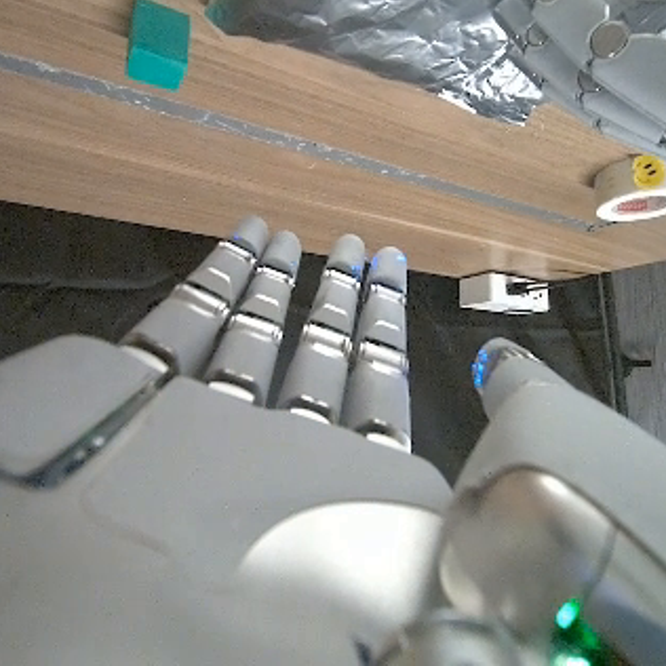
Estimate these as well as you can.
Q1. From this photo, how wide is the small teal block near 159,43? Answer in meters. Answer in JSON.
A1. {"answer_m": 0.026}

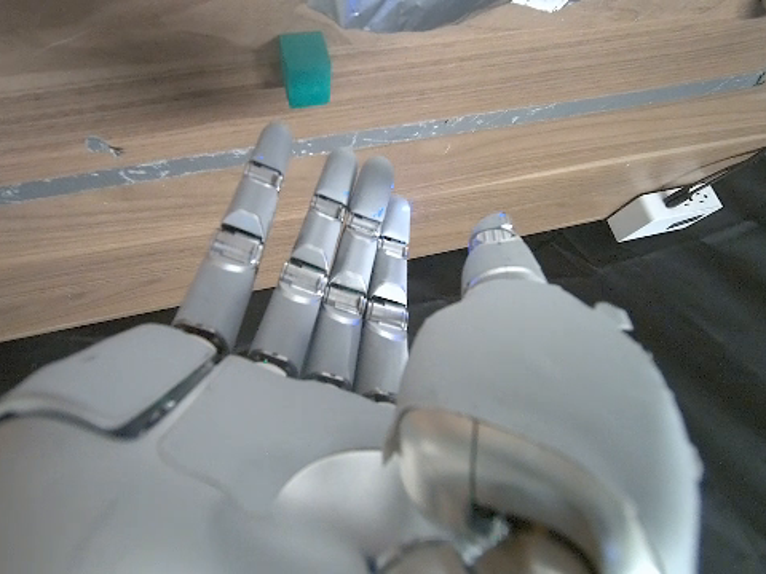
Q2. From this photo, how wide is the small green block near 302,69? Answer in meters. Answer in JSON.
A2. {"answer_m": 0.027}

